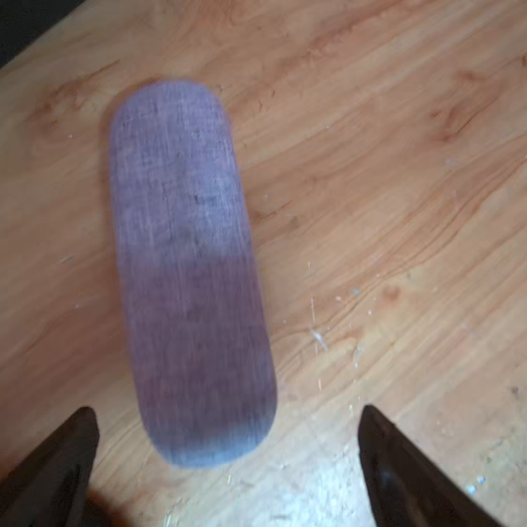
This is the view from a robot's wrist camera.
lateral correction for the purple fabric case at (185, 273): left: 1.6 cm
Vertical TCP aim correction toward the purple fabric case at (185, 273) (wrist cam): up
the purple fabric case at (185, 273) approach depth from the jaw tips: 6.2 cm
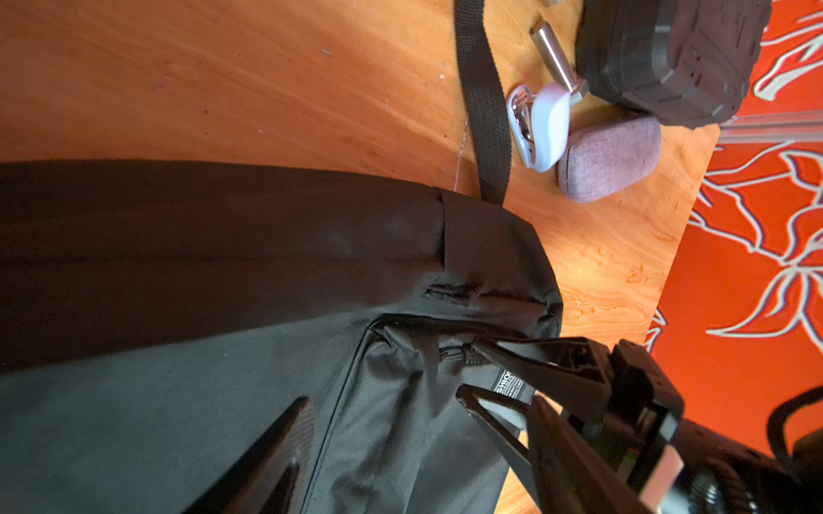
lateral correction for the metal cylinder at (557, 58): right: 11.3 cm
Vertical TCP aim correction toward the metal cylinder at (557, 58) (wrist cam): up
the bag strap at (483, 103) approach depth from the jaw tips: 16.3 cm
